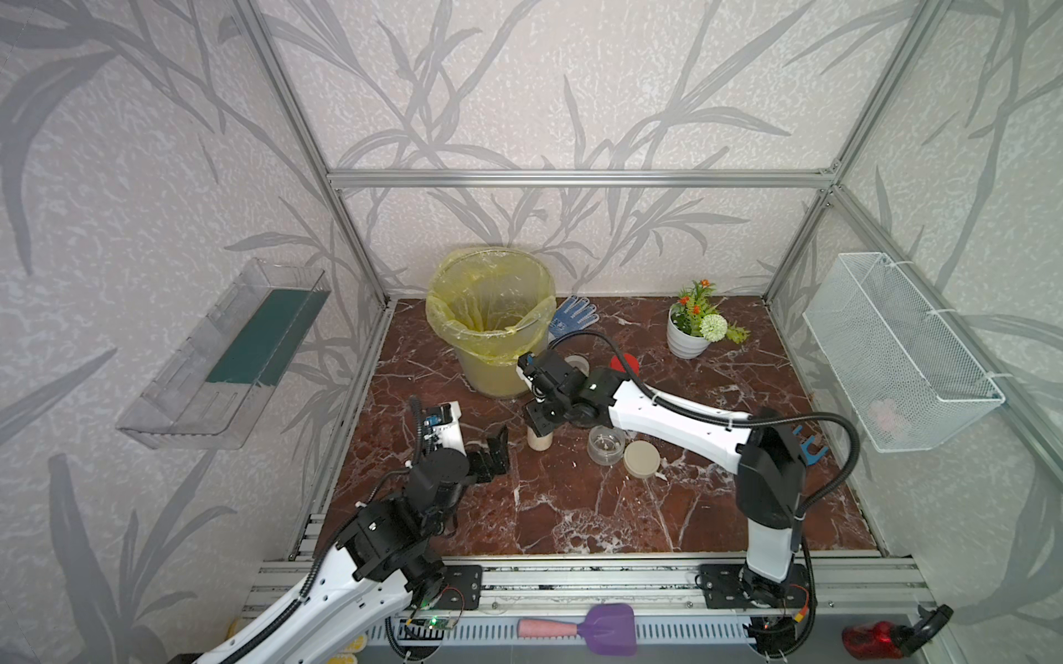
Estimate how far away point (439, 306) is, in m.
0.829
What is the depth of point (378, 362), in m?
1.090
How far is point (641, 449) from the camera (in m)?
0.915
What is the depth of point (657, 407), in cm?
54.1
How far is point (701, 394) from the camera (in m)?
1.026
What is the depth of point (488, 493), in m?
0.865
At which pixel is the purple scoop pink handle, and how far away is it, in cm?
(604, 626), 70.5 cm
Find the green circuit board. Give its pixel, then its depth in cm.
(436, 622), 71.9 cm
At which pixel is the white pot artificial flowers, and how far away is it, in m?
(692, 321), 0.986 m
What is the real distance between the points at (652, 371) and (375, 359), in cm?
74.4
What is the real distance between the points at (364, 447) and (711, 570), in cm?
77.6
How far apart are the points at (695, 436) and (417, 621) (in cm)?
60.6
